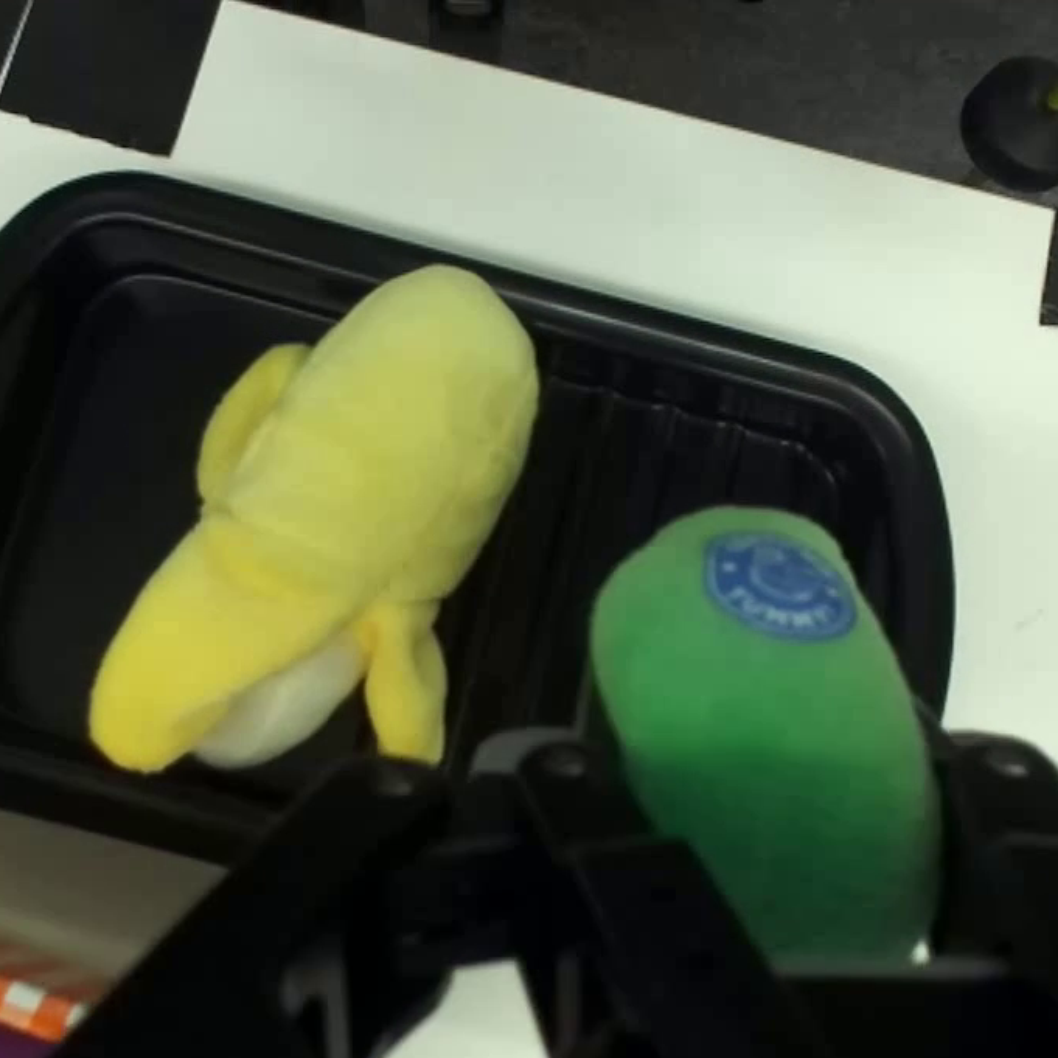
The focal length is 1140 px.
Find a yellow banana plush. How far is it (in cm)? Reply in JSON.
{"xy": [367, 432], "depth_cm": 24.0}
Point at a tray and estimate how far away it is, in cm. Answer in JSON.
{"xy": [146, 277], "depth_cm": 30.3}
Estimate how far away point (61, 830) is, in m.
0.28
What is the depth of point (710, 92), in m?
1.07
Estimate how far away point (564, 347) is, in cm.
29.1
